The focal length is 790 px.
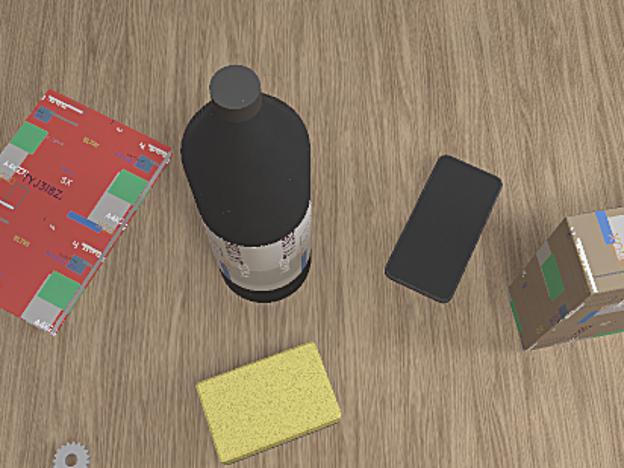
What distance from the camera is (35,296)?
2.379 ft

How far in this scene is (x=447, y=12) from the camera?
85.3 centimetres

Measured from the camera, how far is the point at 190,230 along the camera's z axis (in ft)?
2.505

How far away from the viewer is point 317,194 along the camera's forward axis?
0.777 metres

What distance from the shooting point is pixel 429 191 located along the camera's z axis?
769 mm

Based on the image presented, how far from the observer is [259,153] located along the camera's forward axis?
49.5cm

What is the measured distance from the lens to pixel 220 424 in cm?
66.3

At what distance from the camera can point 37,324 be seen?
28.17 inches

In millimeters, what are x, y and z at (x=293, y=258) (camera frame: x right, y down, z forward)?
(-16, 20, 651)

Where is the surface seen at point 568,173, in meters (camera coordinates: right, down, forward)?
(0.259, -0.061, 0.785)

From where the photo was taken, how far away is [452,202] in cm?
76.5

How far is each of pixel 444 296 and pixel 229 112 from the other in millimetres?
345

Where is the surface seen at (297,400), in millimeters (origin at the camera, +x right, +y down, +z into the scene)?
(-12, 142, 670)

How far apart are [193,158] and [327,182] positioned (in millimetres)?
281
